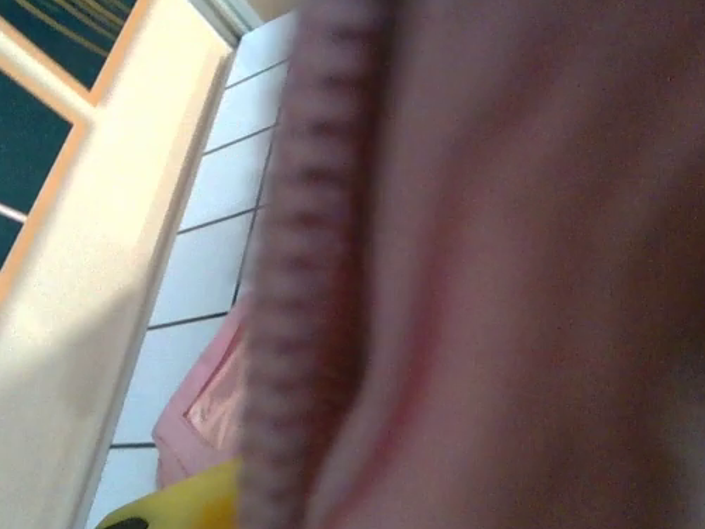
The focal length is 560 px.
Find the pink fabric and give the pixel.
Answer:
[574, 270]

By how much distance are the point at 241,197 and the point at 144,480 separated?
0.246m

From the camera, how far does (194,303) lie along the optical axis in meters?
0.461

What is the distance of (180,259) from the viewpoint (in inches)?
19.85

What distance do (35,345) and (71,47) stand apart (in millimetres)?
282

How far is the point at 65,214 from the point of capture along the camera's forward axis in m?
0.476

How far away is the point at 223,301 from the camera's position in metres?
0.442

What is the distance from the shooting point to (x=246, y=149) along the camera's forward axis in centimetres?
53.9

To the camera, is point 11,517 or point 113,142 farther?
point 113,142

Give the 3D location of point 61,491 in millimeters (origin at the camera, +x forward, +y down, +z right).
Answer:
(421, 174, -223)

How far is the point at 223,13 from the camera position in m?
0.695

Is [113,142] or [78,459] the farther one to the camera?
[113,142]

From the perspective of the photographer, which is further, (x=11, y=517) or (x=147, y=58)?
(x=147, y=58)

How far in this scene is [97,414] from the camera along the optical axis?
1.486 ft

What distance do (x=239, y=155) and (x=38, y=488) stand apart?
32.8cm

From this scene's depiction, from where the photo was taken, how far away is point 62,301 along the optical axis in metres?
0.458

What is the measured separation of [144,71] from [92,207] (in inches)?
7.02

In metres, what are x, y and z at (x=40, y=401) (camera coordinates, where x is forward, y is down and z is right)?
(0.425, 0.106, -0.241)
